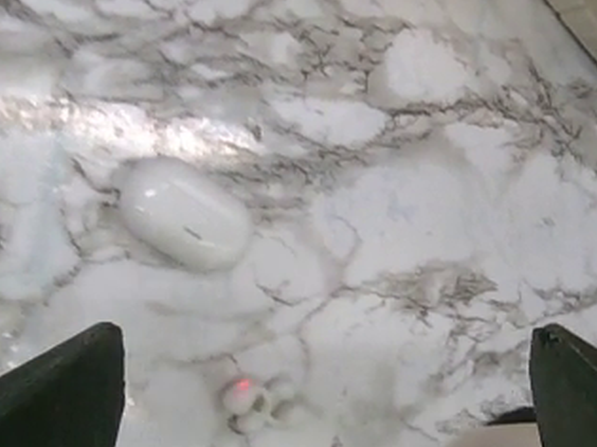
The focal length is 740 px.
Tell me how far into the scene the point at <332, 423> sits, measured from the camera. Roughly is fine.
around 422mm

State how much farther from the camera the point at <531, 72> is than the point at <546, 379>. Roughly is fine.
around 361mm

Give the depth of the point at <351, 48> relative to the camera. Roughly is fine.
around 410mm

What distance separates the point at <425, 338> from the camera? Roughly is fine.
around 457mm

